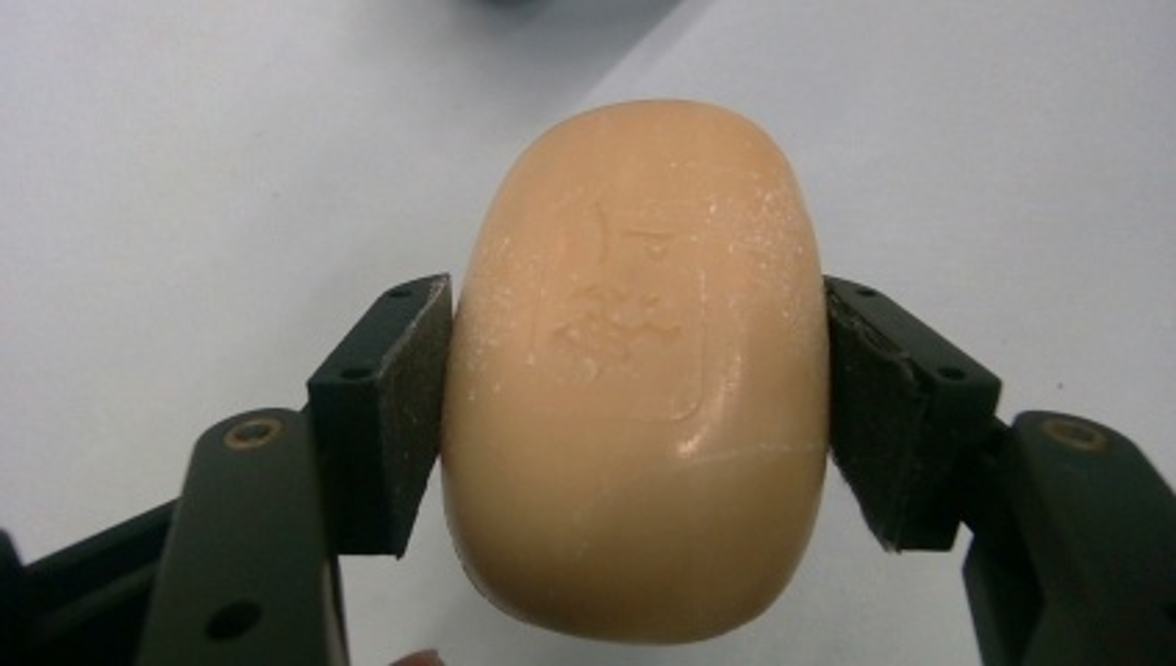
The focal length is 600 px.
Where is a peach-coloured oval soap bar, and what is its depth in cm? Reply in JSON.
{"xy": [639, 384], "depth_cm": 7.5}
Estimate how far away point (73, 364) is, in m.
0.182
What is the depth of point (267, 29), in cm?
20.3
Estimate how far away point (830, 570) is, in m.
0.170
